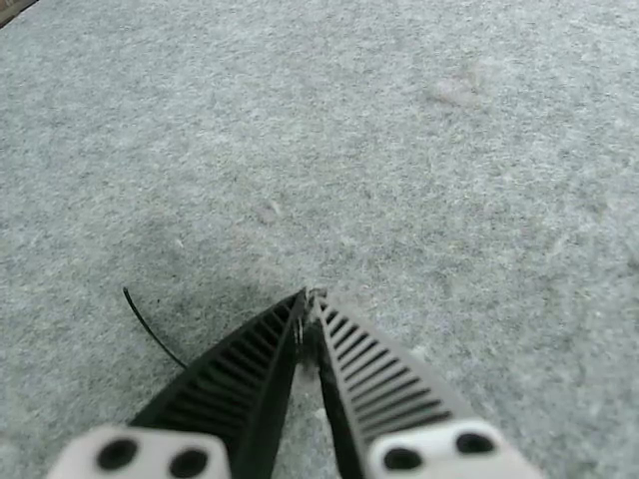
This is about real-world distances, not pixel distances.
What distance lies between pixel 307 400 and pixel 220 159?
15.6 centimetres

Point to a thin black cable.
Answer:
[150,331]

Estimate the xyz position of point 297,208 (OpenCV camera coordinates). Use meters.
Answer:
(-0.012, -0.018, 0.241)

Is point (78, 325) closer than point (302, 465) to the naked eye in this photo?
No

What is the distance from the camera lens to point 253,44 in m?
0.343

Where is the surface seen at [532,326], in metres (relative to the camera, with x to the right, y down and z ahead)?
(0.089, 0.036, 0.188)

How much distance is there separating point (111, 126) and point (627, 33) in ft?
1.149

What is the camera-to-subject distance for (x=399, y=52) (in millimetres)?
314

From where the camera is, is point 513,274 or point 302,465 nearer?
point 302,465

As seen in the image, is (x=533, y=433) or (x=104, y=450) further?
(x=533, y=433)

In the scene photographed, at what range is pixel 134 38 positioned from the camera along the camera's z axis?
0.368 metres

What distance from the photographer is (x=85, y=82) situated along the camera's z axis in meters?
0.336

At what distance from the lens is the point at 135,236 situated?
242 millimetres

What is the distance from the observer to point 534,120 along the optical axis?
0.260 m

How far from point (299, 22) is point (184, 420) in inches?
13.34

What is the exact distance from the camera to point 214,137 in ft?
0.932

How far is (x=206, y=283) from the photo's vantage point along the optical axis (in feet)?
0.719

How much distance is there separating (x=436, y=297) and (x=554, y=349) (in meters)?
0.050
